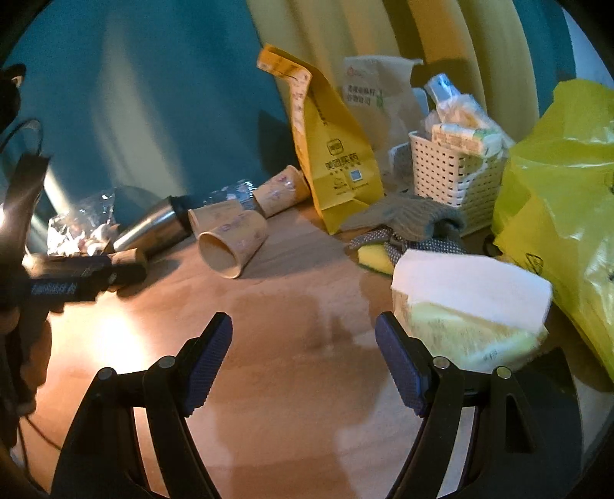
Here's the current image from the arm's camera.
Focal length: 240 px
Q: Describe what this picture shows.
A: A black gripper reaches over a cluttered table with paper cups, bags, a white basket, cloths and a pack of tissues, with blue and yellow curtains behind and another robot arm at the left.
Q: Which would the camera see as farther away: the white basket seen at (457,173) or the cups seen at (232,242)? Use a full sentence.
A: Looking at the white basket seen at (457,173) and the cups seen at (232,242), the one further back is the cups.
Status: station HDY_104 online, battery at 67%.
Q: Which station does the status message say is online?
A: HDY_104
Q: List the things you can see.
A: Paper cups, a metallic cylinder, a yellow paper bag, a white bag, a white basket, grey cloths, a yellow sponge, a tissue pack, a yellow-green plastic bag and robot grippers.
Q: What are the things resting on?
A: A light brown tabletop
